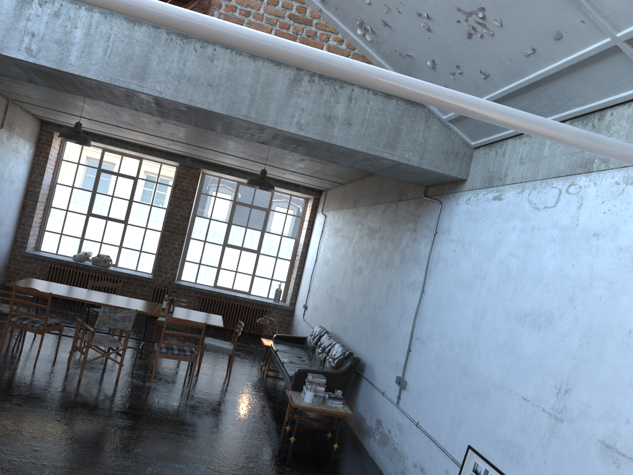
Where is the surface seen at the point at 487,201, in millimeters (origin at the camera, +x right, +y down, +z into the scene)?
(1675, -354, 5371)

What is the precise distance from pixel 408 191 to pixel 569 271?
151 inches

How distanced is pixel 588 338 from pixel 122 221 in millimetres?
12351

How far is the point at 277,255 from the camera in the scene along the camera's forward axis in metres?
14.7

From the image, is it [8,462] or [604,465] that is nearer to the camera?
[604,465]

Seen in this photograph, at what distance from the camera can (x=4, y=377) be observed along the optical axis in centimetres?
660

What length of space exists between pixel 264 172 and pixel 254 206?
559 cm

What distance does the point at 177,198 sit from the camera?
1343cm

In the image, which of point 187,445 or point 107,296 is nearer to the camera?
point 187,445

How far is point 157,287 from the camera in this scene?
13.2 meters

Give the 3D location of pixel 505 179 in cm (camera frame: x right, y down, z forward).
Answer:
(177, -55, 512)

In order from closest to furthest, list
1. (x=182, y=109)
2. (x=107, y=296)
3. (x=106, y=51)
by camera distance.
(x=106, y=51) < (x=182, y=109) < (x=107, y=296)

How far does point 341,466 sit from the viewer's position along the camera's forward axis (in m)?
6.23

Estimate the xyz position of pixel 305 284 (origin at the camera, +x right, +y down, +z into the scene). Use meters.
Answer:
(-0.28, 1.15, 13.38)

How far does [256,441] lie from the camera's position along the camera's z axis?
251 inches

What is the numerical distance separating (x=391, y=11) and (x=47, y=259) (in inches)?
429

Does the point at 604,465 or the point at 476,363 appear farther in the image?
the point at 476,363

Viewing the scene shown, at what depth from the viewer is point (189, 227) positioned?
14.1 m

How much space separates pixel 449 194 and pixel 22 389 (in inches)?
213

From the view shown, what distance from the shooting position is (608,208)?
12.1ft

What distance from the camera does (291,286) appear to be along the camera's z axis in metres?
14.3

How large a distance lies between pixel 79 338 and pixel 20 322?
0.90m

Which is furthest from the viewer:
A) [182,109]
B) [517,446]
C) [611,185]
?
[182,109]
